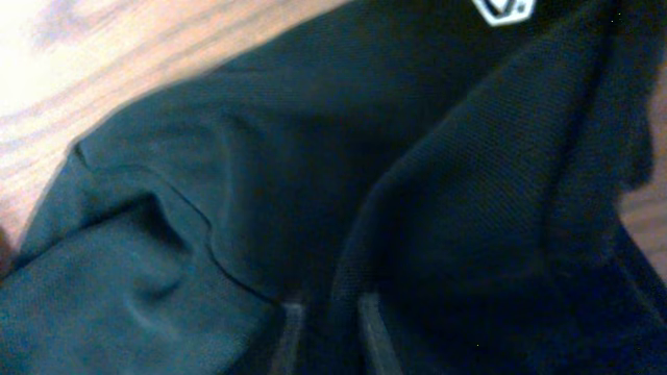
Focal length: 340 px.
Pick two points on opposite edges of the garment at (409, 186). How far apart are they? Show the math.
True size: about 23.6 cm
Opposite edges: (50, 186), (635, 186)
Size in the image = 635 - 50 = 585 px
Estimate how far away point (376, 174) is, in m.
0.118
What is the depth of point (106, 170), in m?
0.156
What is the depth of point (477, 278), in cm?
10.9
